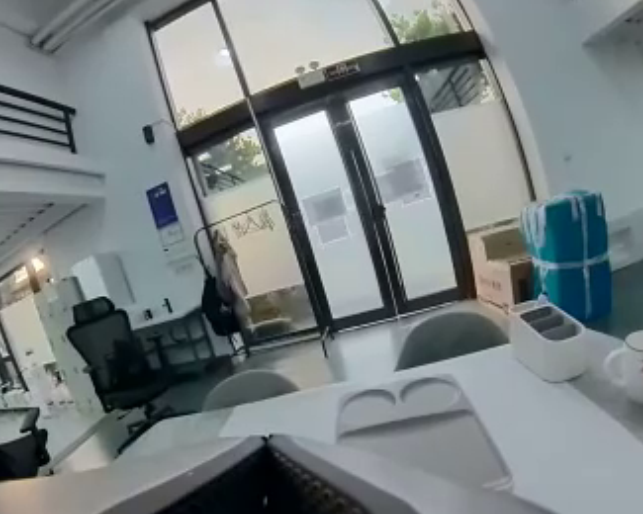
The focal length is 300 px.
- measured depth of point (479, 443): 0.29 m
- camera depth of point (40, 246): 3.07 m
- spatial distance point (40, 246) to point (4, 212): 0.82 m
- point (4, 212) range from camera: 2.37 m
- camera range to point (307, 271): 3.07 m
- point (386, 163) depth estimate: 2.92 m
